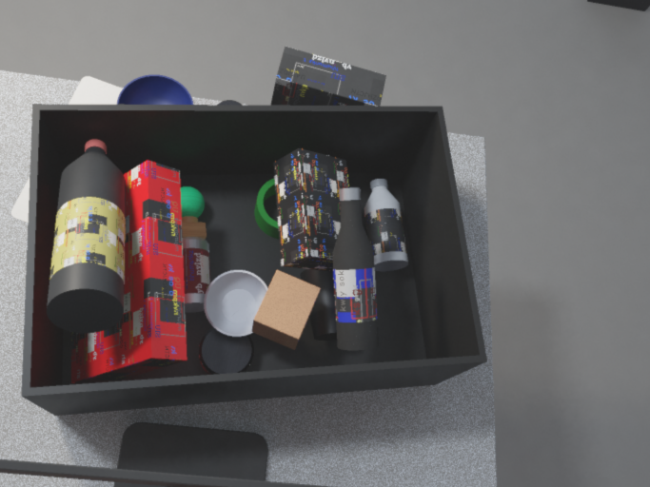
[INFO] depth at the spot at pixel (312, 282): 1094 mm
[INFO] the bottle seen at (88, 244) depth: 847 mm
[INFO] the bottle seen at (88, 244) ↔ the spot at pixel (206, 281) distance: 264 mm
[INFO] d(the box seen at (308, 207), the bowl seen at (234, 301)): 207 mm
[INFO] 3D distance between the spot at pixel (209, 349) and the spot at pixel (267, 173): 336 mm
[INFO] measured depth of the box seen at (308, 207): 1009 mm
[INFO] depth to the spot at pixel (209, 349): 1065 mm
[INFO] closest to lens, the spot at pixel (262, 323) or the spot at pixel (382, 336): the spot at pixel (262, 323)
